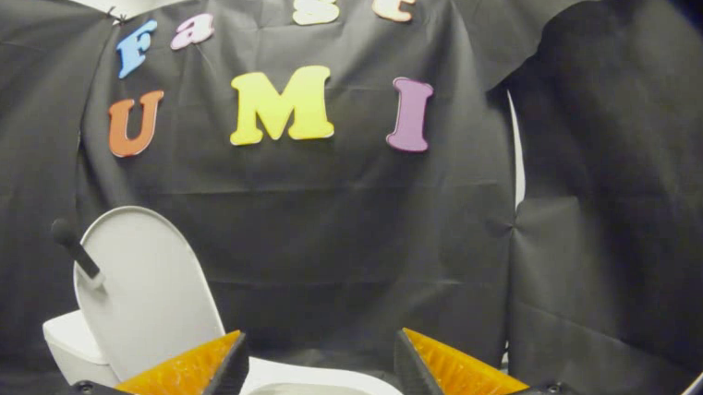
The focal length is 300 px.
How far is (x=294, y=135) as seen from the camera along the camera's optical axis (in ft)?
3.253

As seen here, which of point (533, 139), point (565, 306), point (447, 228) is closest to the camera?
point (565, 306)

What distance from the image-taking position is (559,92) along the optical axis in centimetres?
57.2

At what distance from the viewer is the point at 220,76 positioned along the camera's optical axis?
39.05 inches

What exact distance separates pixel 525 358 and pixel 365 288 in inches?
24.50

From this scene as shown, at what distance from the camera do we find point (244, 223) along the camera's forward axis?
1.003m

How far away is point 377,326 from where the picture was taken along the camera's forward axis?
39.21 inches

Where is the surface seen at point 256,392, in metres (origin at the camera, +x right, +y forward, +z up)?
(-0.178, 0.434, -0.433)

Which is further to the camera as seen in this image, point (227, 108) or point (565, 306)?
point (227, 108)

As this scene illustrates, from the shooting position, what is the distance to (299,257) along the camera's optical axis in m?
0.998

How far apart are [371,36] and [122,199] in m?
1.280

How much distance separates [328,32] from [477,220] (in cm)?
94.7

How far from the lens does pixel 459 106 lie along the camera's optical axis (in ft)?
3.036

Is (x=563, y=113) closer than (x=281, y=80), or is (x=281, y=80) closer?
(x=563, y=113)

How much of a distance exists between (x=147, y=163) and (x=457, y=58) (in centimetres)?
130.1

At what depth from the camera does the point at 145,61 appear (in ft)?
3.270

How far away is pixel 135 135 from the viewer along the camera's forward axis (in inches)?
40.16

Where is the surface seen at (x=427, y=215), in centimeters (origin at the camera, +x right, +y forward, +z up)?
(25.4, 97.4, -6.6)

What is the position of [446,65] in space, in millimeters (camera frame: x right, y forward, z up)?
(352, 943, 557)

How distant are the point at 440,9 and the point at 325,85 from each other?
62.6cm

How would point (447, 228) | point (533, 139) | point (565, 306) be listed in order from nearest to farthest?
point (565, 306)
point (533, 139)
point (447, 228)

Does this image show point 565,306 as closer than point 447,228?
Yes

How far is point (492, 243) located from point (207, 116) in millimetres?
1134
